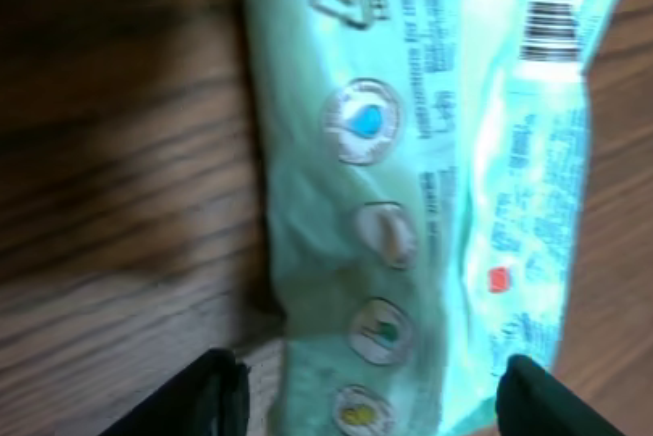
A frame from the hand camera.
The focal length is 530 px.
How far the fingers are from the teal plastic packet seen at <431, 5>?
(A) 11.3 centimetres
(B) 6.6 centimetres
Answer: (B) 6.6 centimetres
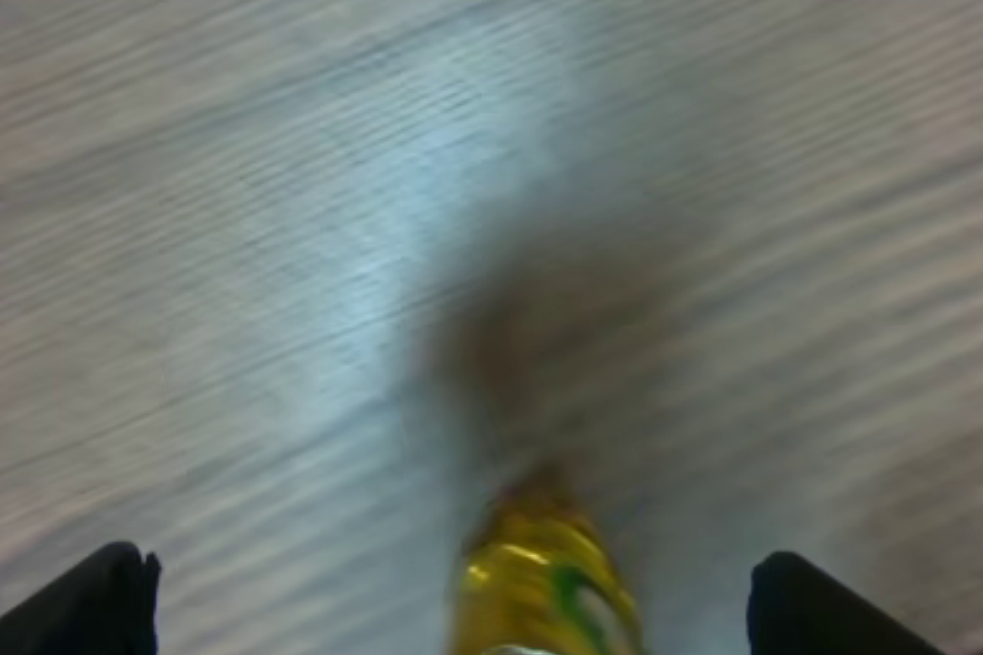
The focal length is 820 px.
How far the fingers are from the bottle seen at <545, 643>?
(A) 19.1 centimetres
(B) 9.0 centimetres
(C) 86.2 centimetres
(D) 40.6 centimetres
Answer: (B) 9.0 centimetres
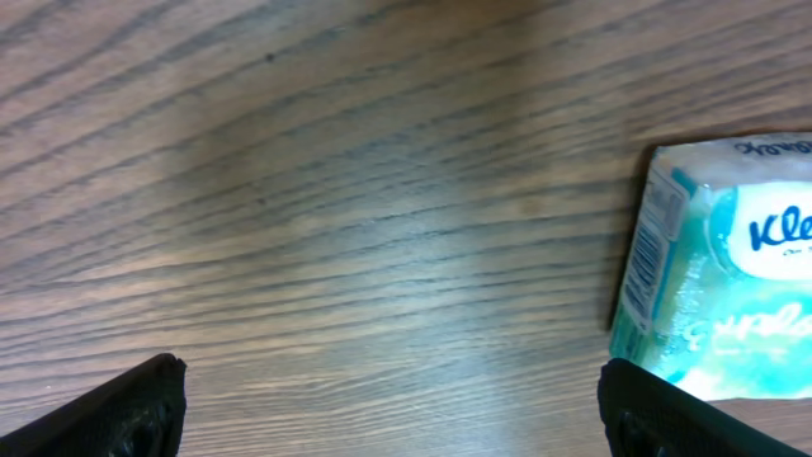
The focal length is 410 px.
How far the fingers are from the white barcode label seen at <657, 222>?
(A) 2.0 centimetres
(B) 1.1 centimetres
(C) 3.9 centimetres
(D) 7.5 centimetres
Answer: (D) 7.5 centimetres
